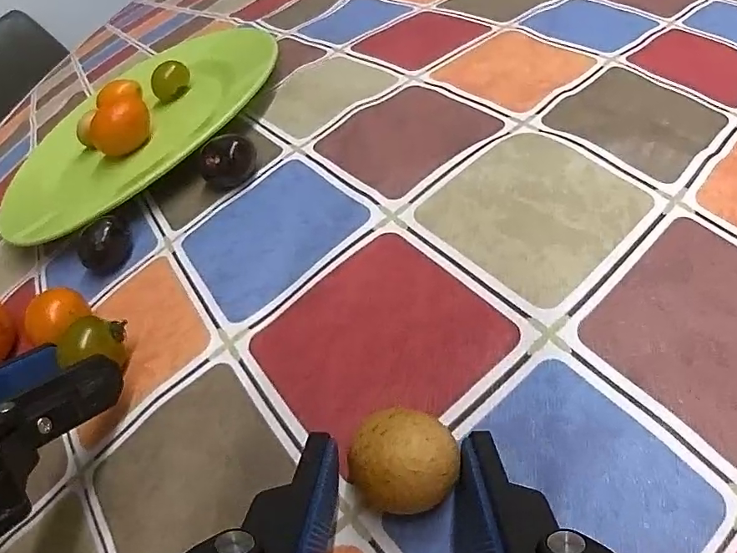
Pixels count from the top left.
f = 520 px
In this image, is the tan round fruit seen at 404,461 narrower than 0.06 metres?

Yes.

